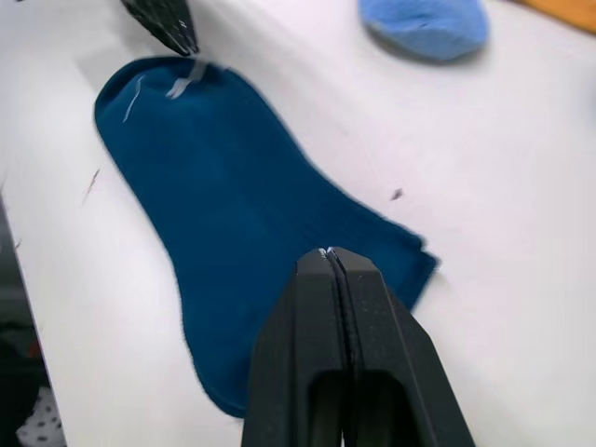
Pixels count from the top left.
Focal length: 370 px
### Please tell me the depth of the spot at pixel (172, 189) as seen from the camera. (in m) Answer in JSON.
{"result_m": 0.173}

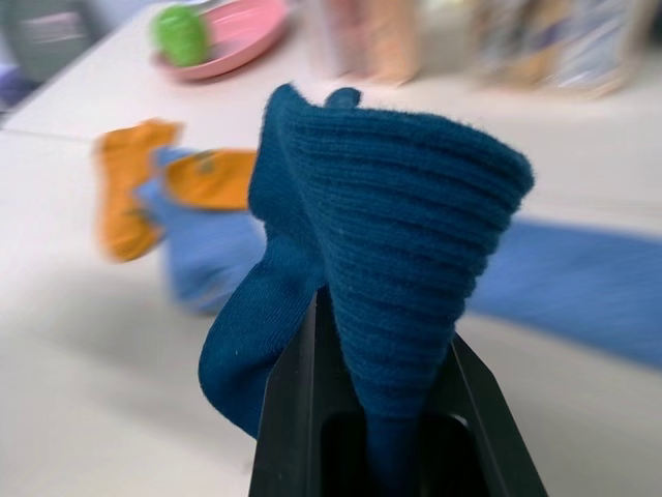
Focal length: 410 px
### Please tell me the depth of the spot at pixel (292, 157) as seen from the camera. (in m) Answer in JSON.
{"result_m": 0.061}

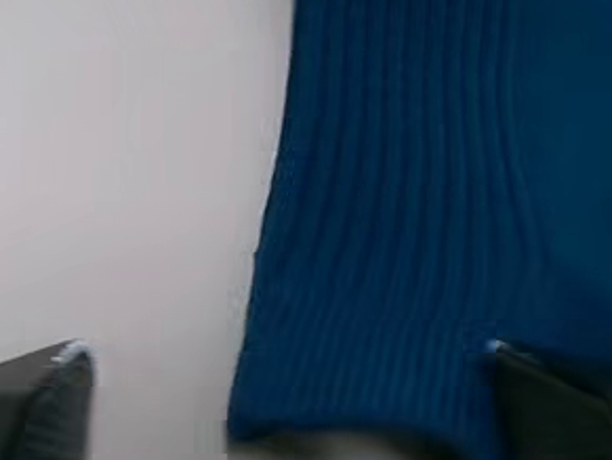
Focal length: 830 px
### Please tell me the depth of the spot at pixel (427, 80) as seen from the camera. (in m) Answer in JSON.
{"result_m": 0.129}

